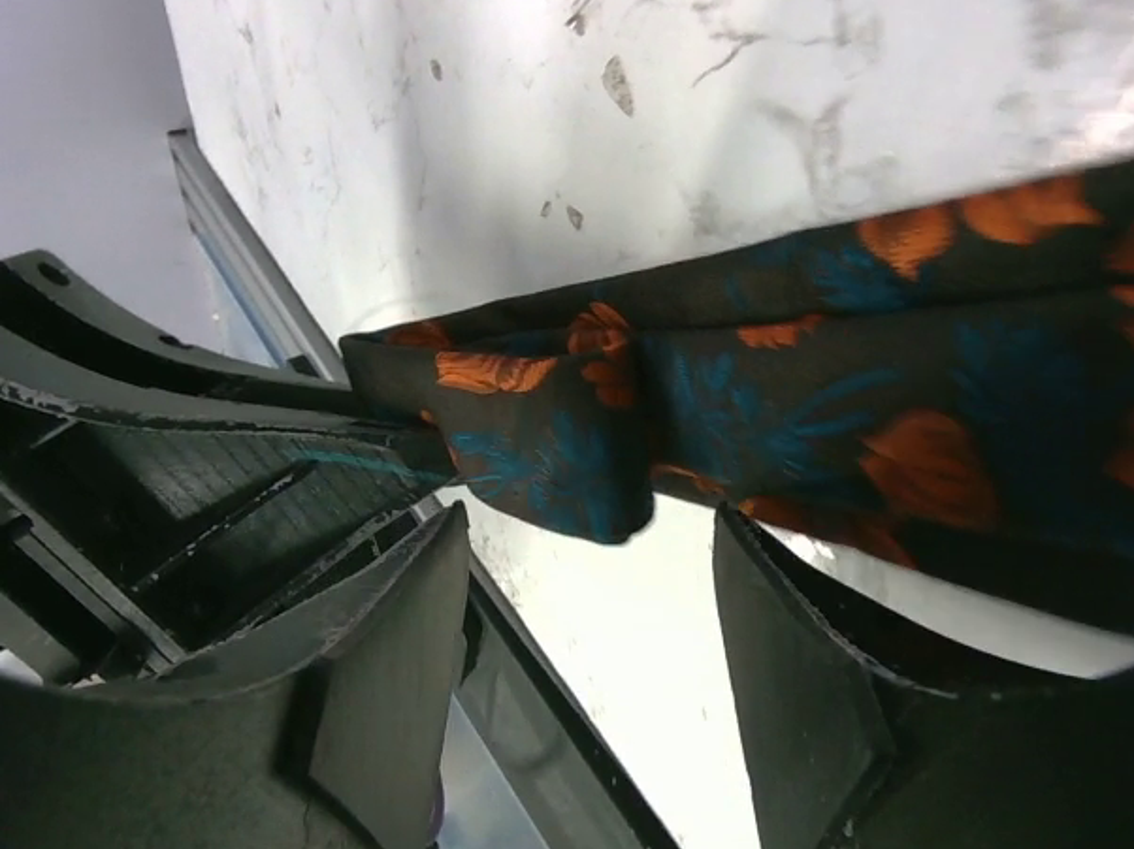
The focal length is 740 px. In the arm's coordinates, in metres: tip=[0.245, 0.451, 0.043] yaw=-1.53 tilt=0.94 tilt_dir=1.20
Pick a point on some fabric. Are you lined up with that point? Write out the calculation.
Fabric: at (955, 383)
Where the gripper would land, going straight down: (603, 517)
Gap right in the image ≈ 0.057 m
Gap up in the image ≈ 0.050 m
Image right, in the arm's axes = (cos(yaw), sin(yaw)) = (cos(-1.53), sin(-1.53)) = (0.041, -0.999)
Image up, in the arm's axes = (-sin(yaw), cos(yaw)) = (0.999, 0.041)
Move = gap right × image right + gap up × image up = 0.057 × (0.041, -0.999) + 0.050 × (0.999, 0.041) = (0.052, -0.055) m
New position = tip + move = (0.245, 0.451) + (0.052, -0.055) = (0.297, 0.396) m
Length of the move = √(0.052² + (-0.055)²) = 0.076 m
Lined up (within 0.02 m)? 0.076 ≥ 0.02, so no
